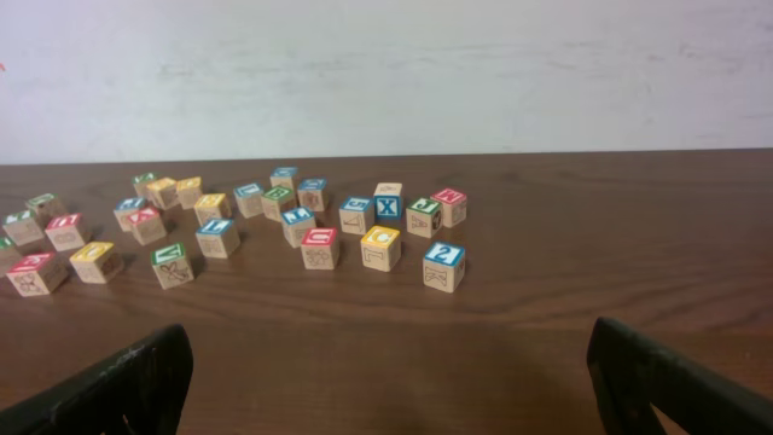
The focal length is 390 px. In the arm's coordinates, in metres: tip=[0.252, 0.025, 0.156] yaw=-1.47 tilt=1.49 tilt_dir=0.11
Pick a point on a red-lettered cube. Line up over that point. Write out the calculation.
Red-lettered cube: at (320, 247)
Where the gripper would land: below the picture
Gap right in the picture ≈ -0.073 m
Gap up in the picture ≈ 0.246 m
Picture right, in the arm's axes = (cos(yaw), sin(yaw)) = (cos(-1.47), sin(-1.47)) = (0.101, -0.995)
Picture up, in the arm's axes = (-sin(yaw), cos(yaw)) = (0.995, 0.101)
Move = gap right × picture right + gap up × picture up = -0.073 × (0.101, -0.995) + 0.246 × (0.995, 0.101) = (0.237, 0.097) m
Target = tip + move = (0.252, 0.025) + (0.237, 0.097) = (0.489, 0.122) m
Distance to move = √(0.237² + 0.097²) = 0.256 m
Lined up before moving (within 0.02 m)? 0.256 ≥ 0.02, so no
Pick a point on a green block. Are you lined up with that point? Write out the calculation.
Green block: at (167, 254)
Where the gripper would land: below the picture
Gap right in the picture ≈ -0.223 m
Gap up in the picture ≈ 0.244 m
Picture right, in the arm's axes = (cos(yaw), sin(yaw)) = (cos(-1.47), sin(-1.47)) = (0.101, -0.995)
Picture up, in the arm's axes = (-sin(yaw), cos(yaw)) = (0.995, 0.101)
Move = gap right × picture right + gap up × picture up = -0.223 × (0.101, -0.995) + 0.244 × (0.995, 0.101) = (0.220, 0.247) m
Target = tip + move = (0.252, 0.025) + (0.220, 0.247) = (0.472, 0.272) m
Distance to move = √(0.220² + 0.247²) = 0.331 m
Lined up (within 0.02 m)? 0.331 ≥ 0.02, so no
